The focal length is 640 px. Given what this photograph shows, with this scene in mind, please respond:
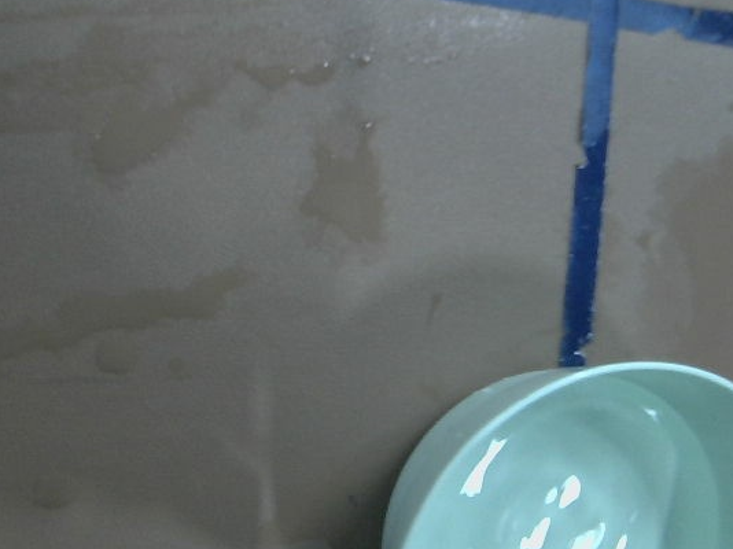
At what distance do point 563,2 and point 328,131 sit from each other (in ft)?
0.264

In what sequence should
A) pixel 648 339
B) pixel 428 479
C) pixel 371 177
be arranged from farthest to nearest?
pixel 648 339, pixel 371 177, pixel 428 479

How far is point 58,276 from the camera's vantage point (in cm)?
16.1

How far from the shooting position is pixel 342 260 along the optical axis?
0.582 ft

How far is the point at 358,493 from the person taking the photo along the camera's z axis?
0.182 m

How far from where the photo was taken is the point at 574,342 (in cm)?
19.6

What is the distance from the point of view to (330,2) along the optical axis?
173 millimetres

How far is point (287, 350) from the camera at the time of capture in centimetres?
17.5

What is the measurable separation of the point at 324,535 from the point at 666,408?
0.104 metres

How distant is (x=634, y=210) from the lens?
0.650 feet

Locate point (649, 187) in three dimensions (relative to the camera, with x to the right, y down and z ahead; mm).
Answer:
(88, -27, 199)

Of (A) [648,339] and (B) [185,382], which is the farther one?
(A) [648,339]

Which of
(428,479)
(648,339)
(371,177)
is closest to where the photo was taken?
(428,479)

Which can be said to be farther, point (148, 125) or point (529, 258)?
point (529, 258)

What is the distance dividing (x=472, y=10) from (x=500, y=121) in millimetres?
32

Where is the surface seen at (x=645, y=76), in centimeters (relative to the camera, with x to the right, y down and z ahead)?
(8.5, -6.1, 19.6)

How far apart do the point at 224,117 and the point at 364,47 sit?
0.043m

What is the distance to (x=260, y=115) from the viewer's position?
0.170 meters

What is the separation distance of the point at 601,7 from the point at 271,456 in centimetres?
16.2

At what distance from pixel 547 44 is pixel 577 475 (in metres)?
0.128

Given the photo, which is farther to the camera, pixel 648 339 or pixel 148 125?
pixel 648 339

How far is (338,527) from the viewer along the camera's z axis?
0.181 metres

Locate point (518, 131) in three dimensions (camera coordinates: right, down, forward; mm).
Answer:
(44, -42, 188)
